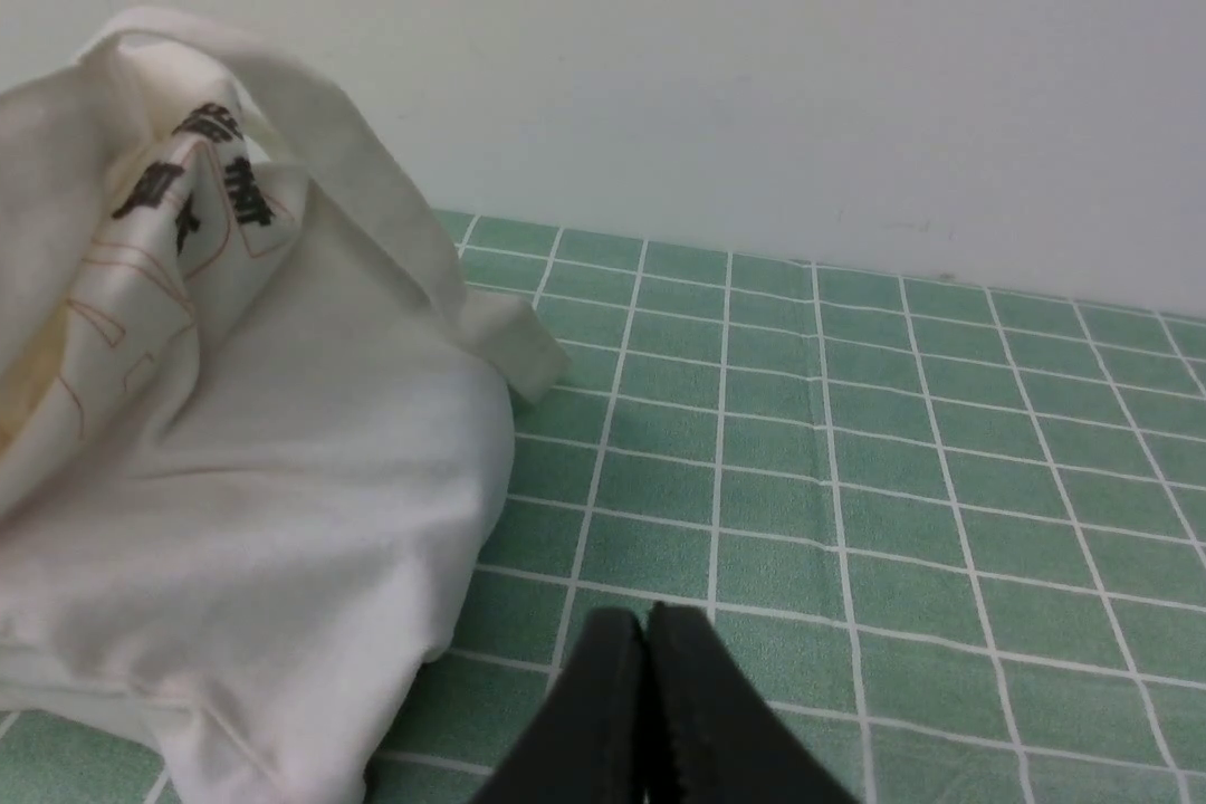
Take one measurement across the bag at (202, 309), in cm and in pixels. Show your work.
Actual size ~ 18.4 cm
Endpoints: (68, 716), (285, 58)
Apparent size = sqrt((285 - 68)**2 + (716 - 58)**2) = 693 px
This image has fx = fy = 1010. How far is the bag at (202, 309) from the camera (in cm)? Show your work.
Depth = focal length * actual size / apparent size = 1010 * 18.4 / 693 = 26.8 cm
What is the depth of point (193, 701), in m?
0.254
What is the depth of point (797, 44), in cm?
48.8
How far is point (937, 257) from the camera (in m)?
0.559
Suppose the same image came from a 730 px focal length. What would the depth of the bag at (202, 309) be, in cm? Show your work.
Depth = focal length * actual size / apparent size = 730 * 18.4 / 693 = 19.4 cm
